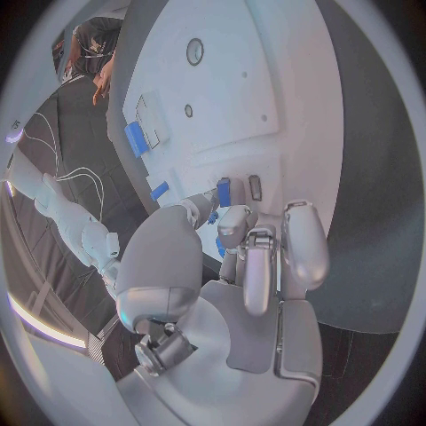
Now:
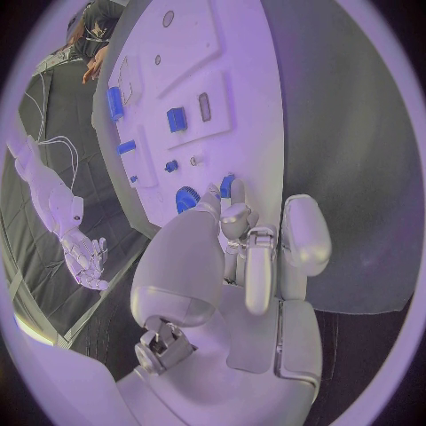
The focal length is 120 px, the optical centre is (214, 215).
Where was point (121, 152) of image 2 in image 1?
[155, 197]
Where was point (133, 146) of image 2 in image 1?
[166, 189]
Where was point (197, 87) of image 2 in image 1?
[248, 163]
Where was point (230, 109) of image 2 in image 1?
[283, 195]
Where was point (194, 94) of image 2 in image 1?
[244, 170]
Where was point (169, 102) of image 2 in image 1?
[210, 162]
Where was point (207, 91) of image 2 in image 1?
[260, 173]
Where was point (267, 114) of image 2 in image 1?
[319, 207]
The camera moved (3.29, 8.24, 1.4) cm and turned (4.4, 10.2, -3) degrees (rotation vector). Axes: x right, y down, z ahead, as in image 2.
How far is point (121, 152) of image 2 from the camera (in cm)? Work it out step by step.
Match in image 1: (155, 197)
Lens distortion: too large to triangulate
Depth ≈ 18.1 cm
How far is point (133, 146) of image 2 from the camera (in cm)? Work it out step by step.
Match in image 1: (166, 189)
Lens distortion: too large to triangulate
Depth ≈ 20.1 cm
